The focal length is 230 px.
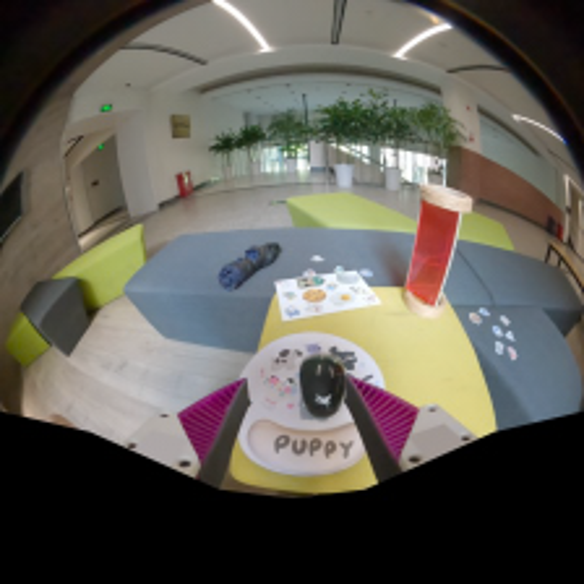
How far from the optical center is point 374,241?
2.671 ft

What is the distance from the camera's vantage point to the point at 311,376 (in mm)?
291

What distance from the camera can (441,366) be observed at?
31.4 cm

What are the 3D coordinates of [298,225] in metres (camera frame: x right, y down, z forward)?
(0.037, -0.405, 1.363)

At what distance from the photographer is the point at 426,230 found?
35.6 cm

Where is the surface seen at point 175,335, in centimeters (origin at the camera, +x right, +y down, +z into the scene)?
(-52.0, 19.4, 91.3)

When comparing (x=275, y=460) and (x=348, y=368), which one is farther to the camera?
(x=348, y=368)

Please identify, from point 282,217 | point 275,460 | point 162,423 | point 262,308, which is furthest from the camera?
point 282,217

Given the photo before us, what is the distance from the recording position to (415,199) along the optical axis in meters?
2.994

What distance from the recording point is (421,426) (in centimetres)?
7.7

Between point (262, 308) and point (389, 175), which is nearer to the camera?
point (262, 308)

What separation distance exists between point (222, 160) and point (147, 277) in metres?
6.026

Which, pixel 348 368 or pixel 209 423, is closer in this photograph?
pixel 209 423

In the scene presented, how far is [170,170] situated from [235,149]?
2.052m

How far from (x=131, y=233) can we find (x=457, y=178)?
17.294ft

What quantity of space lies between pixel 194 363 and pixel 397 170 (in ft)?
13.495

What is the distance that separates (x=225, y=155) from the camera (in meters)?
5.281

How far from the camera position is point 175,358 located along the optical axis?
35.16 inches

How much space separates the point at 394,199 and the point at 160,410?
3500 millimetres

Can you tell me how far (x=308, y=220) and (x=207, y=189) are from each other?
15.751 feet

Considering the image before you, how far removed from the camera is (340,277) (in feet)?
1.799

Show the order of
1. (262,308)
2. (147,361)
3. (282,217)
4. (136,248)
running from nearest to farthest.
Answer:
(262,308), (147,361), (136,248), (282,217)

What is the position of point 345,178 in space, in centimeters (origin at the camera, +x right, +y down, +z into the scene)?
(92.1, -196.0, 355.0)
